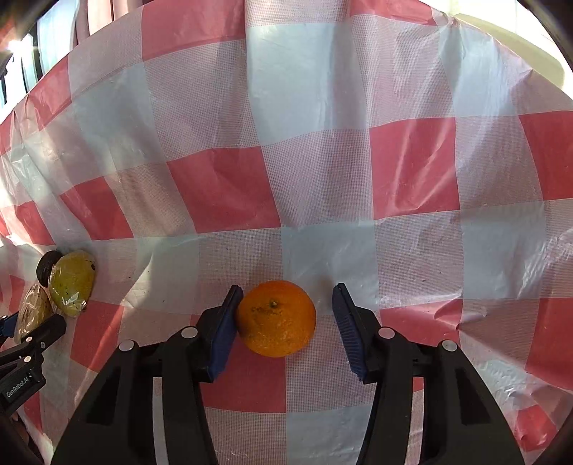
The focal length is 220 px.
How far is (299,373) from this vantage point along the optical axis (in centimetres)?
10.0

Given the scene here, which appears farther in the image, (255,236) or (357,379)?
(255,236)

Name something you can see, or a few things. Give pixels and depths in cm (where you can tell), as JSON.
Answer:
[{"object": "dark fruit", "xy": [46, 269]}, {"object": "orange", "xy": [276, 318], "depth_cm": 9.1}]

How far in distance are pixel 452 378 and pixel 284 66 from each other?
13.3cm

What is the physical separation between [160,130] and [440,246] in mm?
167

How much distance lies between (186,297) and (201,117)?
4.15 inches

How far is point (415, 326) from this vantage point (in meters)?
0.110

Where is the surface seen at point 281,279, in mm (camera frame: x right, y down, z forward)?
(-4, 25, 131)

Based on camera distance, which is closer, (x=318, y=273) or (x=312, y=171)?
(x=312, y=171)

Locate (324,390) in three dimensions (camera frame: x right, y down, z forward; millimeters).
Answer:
(19, 79, 93)

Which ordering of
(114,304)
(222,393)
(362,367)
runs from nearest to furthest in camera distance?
(362,367), (222,393), (114,304)

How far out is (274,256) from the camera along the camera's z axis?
13.4 cm

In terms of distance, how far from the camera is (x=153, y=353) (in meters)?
0.066

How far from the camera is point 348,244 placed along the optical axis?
12.8 cm

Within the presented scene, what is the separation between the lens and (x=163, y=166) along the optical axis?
0.103 m

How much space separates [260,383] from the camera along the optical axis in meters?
0.096

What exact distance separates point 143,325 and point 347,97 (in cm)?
17.4

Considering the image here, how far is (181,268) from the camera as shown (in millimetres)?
136
